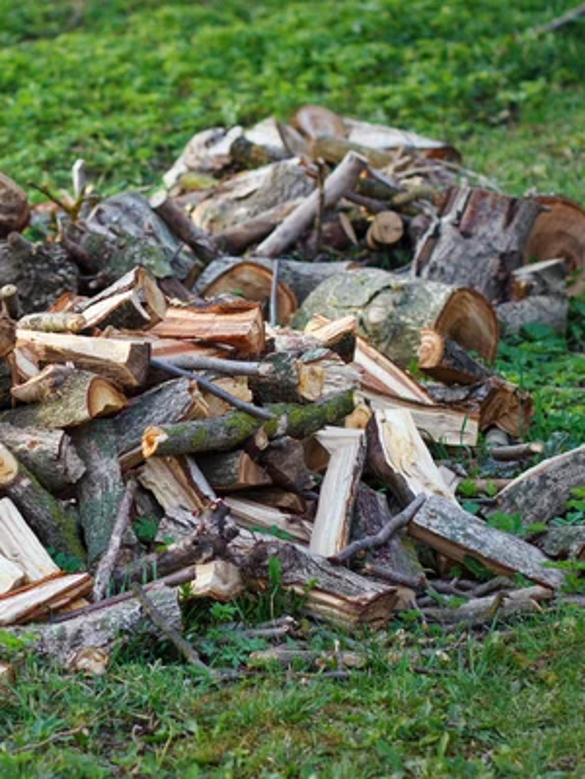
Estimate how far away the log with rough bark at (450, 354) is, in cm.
613.3
